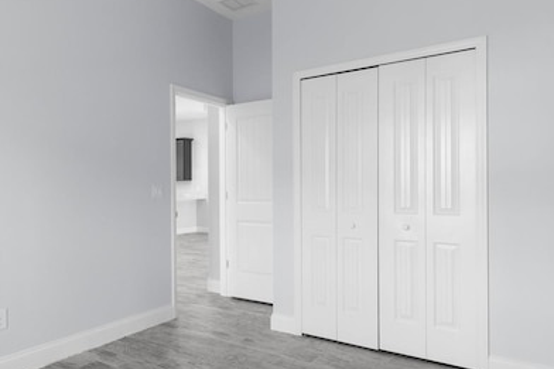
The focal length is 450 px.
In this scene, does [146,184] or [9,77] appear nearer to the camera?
[9,77]

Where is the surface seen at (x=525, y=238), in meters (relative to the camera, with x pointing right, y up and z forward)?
(1.51, -0.34, 3.01)

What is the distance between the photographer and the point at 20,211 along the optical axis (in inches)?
111

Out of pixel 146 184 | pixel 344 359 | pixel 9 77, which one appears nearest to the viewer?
pixel 9 77

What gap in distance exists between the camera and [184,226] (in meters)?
11.4

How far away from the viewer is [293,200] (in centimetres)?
387

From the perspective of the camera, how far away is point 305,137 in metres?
3.80

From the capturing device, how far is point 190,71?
4.43 metres

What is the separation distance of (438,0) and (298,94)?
1.19m

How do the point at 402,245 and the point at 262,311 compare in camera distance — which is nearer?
the point at 402,245

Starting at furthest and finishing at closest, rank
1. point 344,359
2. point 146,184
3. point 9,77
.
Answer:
point 146,184 → point 344,359 → point 9,77

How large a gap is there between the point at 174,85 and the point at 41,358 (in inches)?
103

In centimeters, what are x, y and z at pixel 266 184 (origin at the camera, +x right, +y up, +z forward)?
(-13, 0, 473)

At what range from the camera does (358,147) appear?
3.58 metres

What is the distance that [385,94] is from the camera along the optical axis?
3.46 m

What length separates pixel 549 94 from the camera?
9.67ft

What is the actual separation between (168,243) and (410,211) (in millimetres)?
2168

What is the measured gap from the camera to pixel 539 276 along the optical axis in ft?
9.76

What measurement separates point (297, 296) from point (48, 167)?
224 cm

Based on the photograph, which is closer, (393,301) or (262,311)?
(393,301)

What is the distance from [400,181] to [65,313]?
2663 millimetres

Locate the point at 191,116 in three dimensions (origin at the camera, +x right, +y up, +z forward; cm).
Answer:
(-217, 170, 1099)

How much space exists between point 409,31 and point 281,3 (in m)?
1.16
